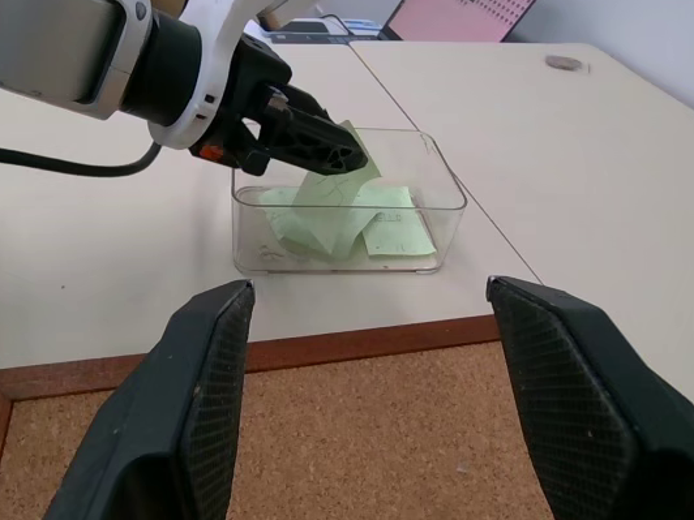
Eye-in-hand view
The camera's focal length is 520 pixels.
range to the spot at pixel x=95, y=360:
24.3 cm
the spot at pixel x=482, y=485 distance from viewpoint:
23.2 cm
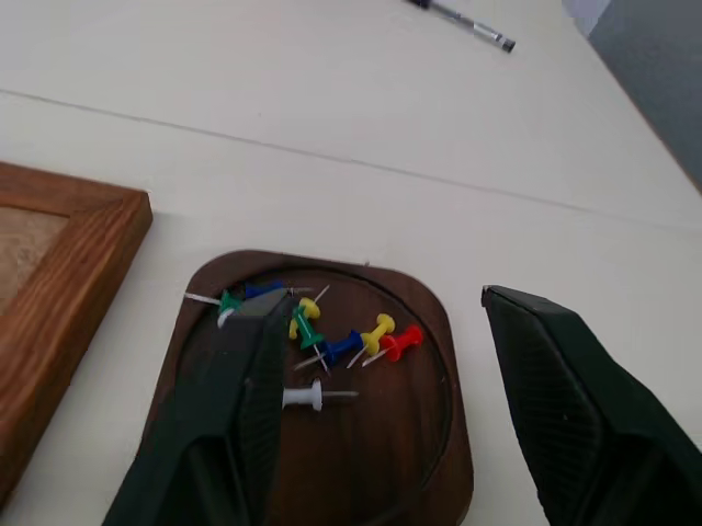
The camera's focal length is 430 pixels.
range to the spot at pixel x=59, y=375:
12.2 cm
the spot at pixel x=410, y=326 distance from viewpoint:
16.2 cm
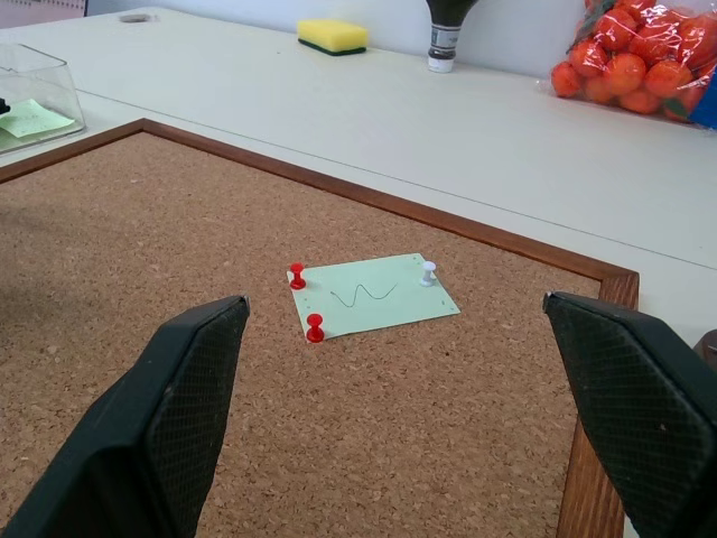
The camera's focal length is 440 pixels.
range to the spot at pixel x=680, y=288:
25.5 cm
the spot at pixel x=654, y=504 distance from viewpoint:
6.6 cm
